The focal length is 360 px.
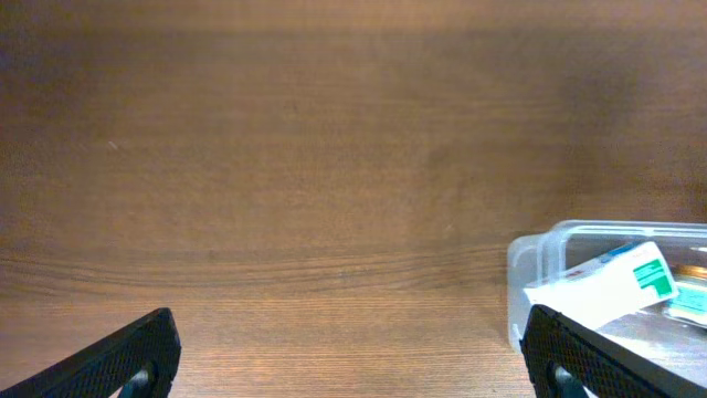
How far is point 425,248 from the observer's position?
353mm

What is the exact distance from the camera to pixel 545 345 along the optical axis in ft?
0.28

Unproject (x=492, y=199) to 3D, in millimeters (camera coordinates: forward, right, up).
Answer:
(362, 138, 0)

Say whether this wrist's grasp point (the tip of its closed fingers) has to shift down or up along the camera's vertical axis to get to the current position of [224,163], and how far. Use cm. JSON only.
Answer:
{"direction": "up", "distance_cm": 7.1}

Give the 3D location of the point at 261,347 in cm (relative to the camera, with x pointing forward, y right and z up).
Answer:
(33.6, -8.8, -13.9)

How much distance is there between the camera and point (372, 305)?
344mm

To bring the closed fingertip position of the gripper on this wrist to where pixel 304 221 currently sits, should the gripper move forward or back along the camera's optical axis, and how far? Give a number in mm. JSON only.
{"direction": "forward", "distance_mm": 258}

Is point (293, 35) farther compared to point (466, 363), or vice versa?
point (293, 35)

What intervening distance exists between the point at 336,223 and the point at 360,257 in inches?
1.58

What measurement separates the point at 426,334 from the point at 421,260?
70 mm

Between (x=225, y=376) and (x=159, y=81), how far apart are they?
0.989ft

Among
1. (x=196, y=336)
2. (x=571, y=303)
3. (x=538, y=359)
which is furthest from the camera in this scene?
(x=196, y=336)

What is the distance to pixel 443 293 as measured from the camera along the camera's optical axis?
348 mm

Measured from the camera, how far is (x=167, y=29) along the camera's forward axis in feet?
1.24

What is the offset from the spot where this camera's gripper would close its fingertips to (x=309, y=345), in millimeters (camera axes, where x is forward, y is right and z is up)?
(242, -42, -103)

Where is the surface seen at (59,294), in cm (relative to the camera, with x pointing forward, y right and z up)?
(33.7, -28.2, -9.0)

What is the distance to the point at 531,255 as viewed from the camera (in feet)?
1.15

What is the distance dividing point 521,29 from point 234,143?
33.3 centimetres

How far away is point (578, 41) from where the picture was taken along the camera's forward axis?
0.39 m

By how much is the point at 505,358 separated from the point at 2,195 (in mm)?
514

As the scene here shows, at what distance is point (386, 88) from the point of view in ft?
1.23

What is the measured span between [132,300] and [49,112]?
21.1 centimetres

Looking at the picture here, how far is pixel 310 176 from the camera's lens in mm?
360

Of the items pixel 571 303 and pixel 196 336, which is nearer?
pixel 571 303

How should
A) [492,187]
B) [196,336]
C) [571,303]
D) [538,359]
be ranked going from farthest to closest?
[492,187] → [196,336] → [571,303] → [538,359]

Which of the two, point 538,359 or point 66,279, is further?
point 66,279

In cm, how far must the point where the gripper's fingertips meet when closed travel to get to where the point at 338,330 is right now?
26.1
